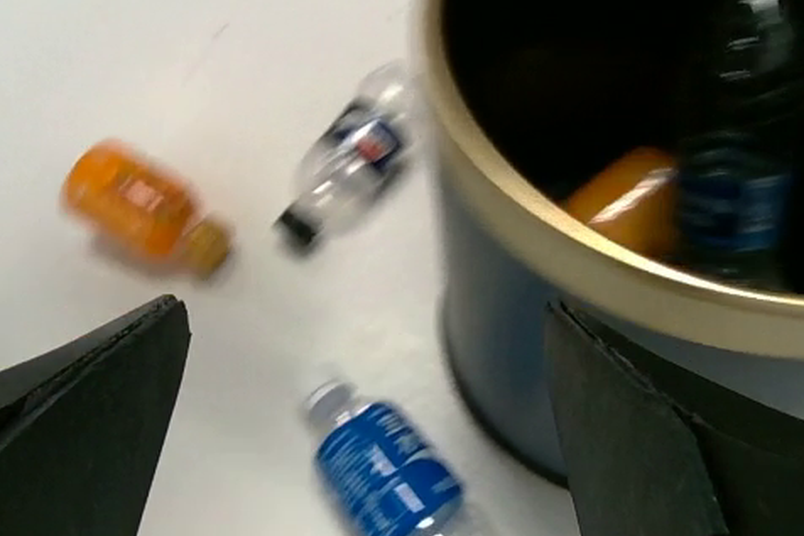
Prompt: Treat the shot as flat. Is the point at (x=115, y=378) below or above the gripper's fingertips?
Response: Below.

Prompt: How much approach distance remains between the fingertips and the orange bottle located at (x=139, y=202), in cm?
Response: 23.1 cm.

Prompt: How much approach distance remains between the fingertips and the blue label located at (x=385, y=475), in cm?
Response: 4.5 cm.

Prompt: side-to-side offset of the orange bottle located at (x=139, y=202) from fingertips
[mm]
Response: Left 174 mm.

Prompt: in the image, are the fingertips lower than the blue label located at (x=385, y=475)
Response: No.

